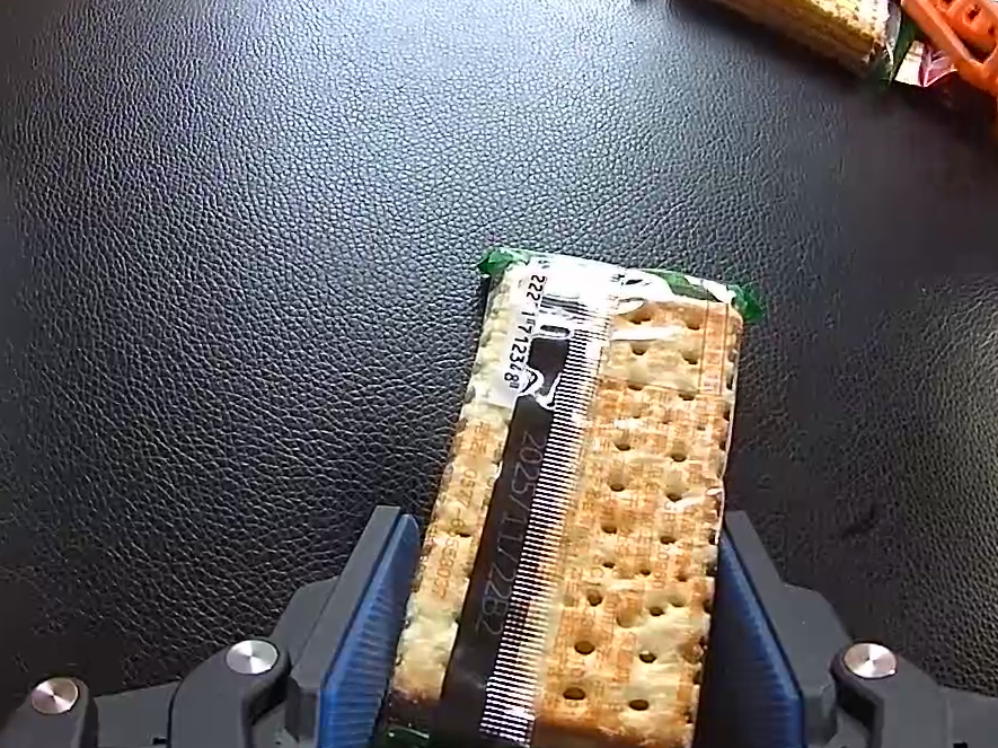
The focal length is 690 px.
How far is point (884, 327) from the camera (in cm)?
17.1
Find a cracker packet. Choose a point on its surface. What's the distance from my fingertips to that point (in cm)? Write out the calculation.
Where the fingertips would meet: pixel (557, 520), depth ≈ 13.1 cm
Cracker packet: pixel (557, 619), depth ≈ 10.1 cm
Ahead = object depth - fingertip depth = 10.1 - 13.1 = -3.0 cm
Right of the fingertips ≈ 0.0 cm
Down from the fingertips ≈ 0.8 cm
Straight-line distance = √(ahead² + right² + down²) = √((-3.0)² + 0.0² + 0.8²) = 3.1 cm
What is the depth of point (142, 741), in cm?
6.2
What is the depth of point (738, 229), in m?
0.178
